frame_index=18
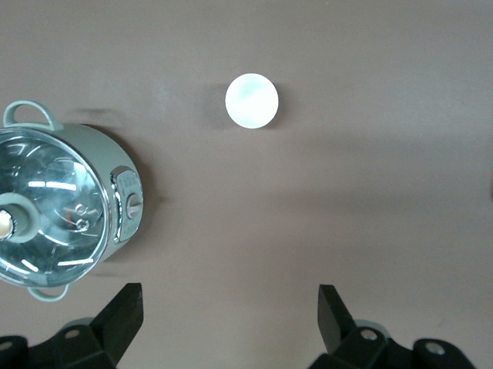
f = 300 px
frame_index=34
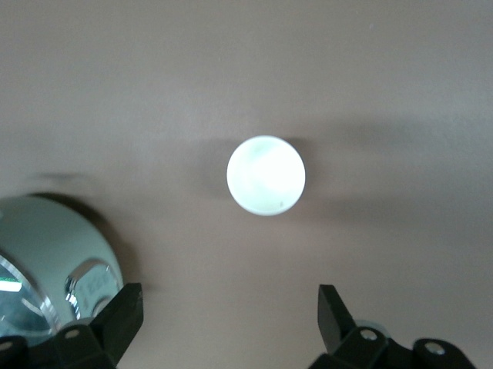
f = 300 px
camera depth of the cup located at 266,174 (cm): 34
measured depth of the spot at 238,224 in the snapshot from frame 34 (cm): 39
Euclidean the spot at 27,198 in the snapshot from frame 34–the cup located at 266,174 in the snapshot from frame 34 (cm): 30
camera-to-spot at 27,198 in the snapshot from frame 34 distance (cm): 37
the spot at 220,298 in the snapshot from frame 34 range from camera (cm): 41
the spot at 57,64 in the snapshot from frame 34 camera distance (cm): 38
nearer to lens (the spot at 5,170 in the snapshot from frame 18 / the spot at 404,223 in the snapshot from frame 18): spot at 5,170 in the snapshot from frame 18
